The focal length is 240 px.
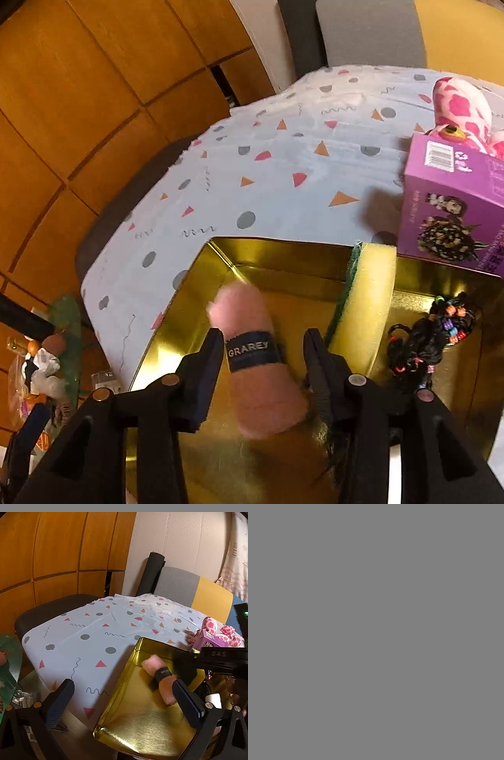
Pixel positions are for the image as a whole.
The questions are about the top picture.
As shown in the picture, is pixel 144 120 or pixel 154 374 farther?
pixel 144 120

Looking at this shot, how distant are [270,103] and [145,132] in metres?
0.498

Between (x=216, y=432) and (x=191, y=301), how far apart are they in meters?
0.133

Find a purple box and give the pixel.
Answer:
(474, 210)

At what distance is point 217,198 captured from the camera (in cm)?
37.9

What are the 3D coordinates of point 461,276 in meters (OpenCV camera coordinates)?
(0.148, 0.014, 0.120)

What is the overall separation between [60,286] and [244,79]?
1.226 m

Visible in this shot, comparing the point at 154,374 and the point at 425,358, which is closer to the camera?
the point at 425,358

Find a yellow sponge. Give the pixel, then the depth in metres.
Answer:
(369, 302), 0.120 metres

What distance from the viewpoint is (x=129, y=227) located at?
481 mm

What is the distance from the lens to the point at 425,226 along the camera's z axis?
0.459ft

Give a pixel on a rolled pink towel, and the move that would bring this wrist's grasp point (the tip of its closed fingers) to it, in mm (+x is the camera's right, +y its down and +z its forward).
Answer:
(259, 361), offset (-2, 30, 30)

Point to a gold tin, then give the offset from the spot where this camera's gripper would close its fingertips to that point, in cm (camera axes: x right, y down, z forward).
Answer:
(230, 256), offset (-3.1, -4.2, 13.2)

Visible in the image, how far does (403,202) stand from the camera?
0.140m

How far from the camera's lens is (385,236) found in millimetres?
211

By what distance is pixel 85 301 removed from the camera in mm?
408

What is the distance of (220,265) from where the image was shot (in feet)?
0.855

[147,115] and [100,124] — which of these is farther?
[147,115]

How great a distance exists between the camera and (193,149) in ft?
1.851

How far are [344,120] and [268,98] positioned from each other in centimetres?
32.6

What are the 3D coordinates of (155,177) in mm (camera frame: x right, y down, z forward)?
(-261, -202, 586)

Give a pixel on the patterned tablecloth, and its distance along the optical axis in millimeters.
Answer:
(268, 155), 382 millimeters
